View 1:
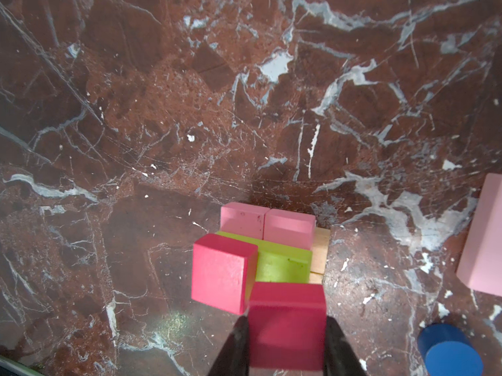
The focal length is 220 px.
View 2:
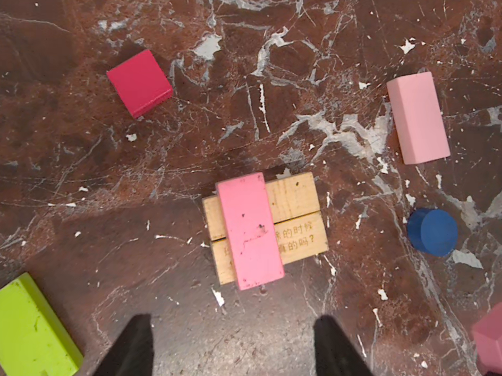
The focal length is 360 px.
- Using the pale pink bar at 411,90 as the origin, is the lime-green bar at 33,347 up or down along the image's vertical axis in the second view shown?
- Down.
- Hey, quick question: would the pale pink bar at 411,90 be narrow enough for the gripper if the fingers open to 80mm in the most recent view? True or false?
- True.
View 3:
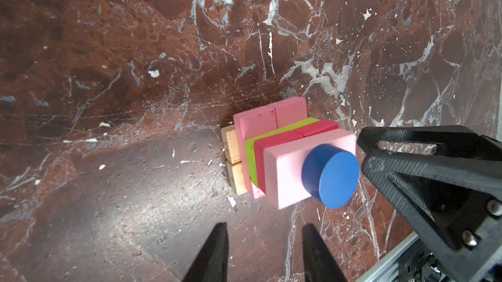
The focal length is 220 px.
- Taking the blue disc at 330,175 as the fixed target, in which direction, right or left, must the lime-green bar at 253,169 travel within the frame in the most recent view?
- Right.
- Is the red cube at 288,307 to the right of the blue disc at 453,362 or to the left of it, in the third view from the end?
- Left.
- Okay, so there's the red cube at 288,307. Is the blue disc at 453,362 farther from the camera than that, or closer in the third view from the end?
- Farther.
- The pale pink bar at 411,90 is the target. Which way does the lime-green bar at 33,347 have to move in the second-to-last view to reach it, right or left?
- Right.
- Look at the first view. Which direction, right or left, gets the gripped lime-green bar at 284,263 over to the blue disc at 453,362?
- Right.
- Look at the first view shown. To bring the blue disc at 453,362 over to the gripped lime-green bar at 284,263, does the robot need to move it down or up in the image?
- Up.
